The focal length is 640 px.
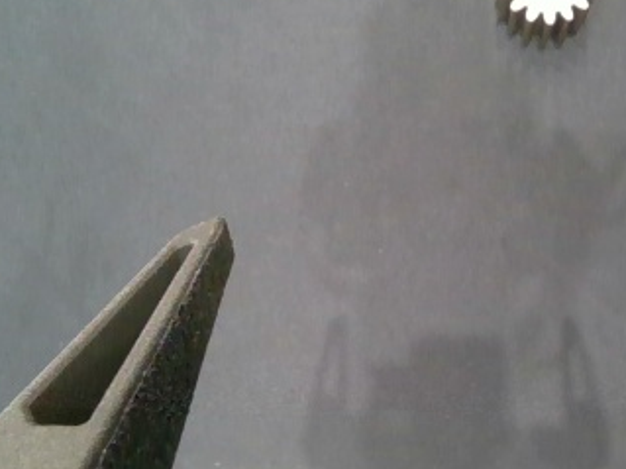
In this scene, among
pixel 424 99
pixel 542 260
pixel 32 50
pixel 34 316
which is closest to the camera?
pixel 542 260

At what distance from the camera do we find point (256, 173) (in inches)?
12.11

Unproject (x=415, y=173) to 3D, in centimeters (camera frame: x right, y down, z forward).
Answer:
(4.8, -2.8, 29.1)

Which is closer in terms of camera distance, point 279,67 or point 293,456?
point 293,456

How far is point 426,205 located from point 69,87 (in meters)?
0.183

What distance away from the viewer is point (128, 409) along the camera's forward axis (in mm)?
83

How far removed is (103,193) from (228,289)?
0.077 metres

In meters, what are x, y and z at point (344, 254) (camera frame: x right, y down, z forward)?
(0.015, 0.009, 0.293)

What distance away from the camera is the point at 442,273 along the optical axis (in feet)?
0.926

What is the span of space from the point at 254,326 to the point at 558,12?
19.3cm

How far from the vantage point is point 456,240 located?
0.928 ft

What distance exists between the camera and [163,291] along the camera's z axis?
4.14 inches

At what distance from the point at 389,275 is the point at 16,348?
7.00 inches

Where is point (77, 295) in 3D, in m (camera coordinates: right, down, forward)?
(-0.108, 0.029, 0.317)

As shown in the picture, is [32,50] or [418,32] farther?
[32,50]

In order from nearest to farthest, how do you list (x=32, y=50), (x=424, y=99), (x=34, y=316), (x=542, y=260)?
(x=542, y=260)
(x=424, y=99)
(x=34, y=316)
(x=32, y=50)

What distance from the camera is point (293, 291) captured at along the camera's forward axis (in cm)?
29.6

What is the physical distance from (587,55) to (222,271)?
0.764 ft

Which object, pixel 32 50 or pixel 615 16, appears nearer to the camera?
pixel 615 16

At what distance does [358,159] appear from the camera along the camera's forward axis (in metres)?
0.298

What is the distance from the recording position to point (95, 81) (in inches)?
13.04

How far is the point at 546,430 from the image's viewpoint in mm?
263

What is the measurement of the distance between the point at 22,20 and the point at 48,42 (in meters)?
0.018
